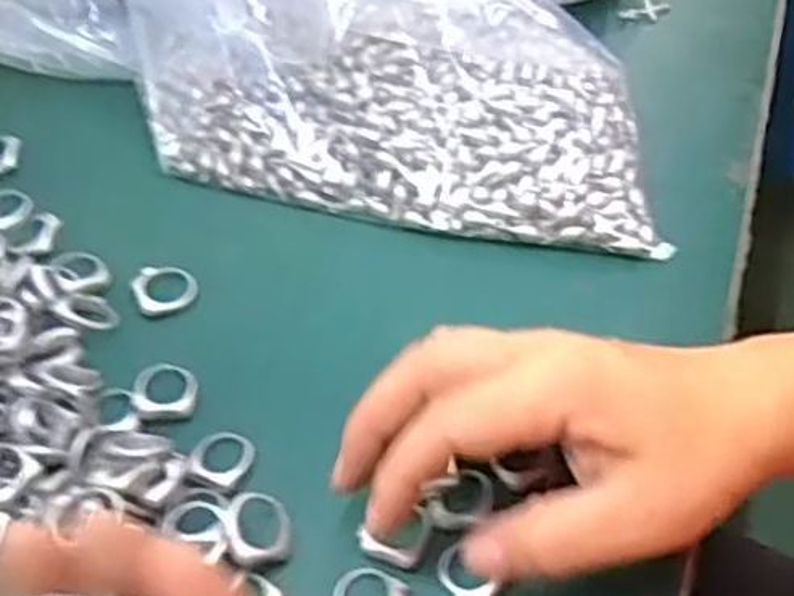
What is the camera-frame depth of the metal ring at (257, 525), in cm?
32.7
